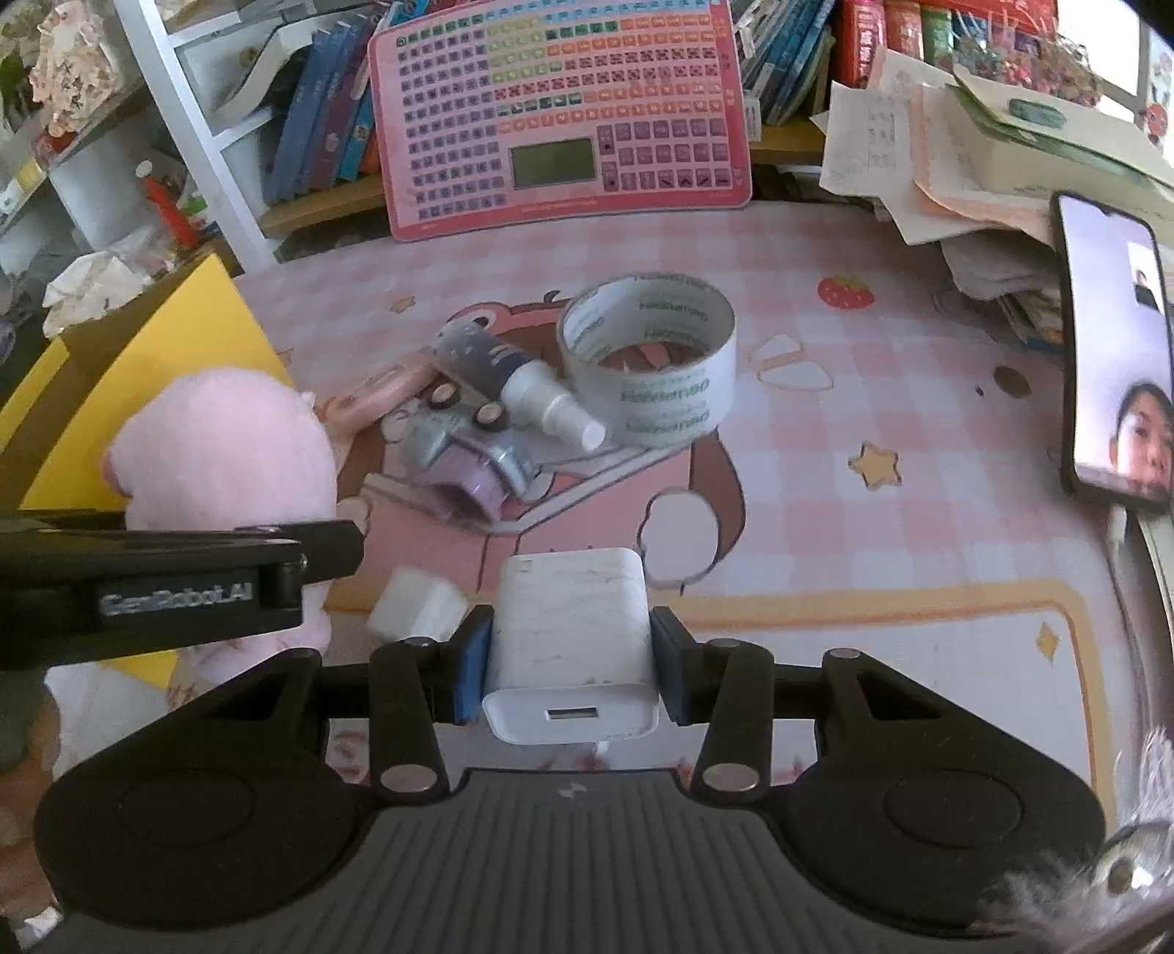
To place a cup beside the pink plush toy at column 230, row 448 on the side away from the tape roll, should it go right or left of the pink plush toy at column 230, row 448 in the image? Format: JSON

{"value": "left"}

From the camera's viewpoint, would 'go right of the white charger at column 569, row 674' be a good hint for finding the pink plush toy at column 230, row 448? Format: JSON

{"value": "no"}

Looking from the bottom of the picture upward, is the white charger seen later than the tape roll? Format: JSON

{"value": "no"}

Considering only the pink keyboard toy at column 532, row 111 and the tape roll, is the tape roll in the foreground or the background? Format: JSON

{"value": "the foreground"}

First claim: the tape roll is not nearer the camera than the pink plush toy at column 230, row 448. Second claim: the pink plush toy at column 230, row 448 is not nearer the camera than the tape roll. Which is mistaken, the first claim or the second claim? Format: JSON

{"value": "the second claim"}

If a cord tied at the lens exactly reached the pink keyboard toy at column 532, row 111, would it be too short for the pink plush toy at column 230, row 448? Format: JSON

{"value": "no"}

